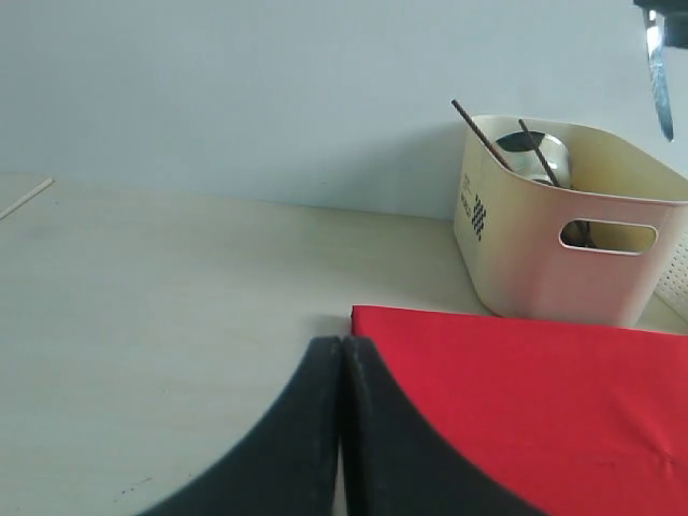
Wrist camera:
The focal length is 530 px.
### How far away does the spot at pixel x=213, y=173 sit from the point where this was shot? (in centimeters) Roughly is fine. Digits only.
68

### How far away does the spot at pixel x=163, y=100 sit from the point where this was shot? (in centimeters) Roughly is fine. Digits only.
63

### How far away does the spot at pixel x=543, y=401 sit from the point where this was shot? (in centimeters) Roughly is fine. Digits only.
40

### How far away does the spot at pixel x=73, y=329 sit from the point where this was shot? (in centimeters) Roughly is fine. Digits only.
44

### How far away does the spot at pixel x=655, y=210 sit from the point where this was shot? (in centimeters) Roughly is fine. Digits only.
43

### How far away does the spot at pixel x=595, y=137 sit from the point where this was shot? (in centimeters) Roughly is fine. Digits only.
63

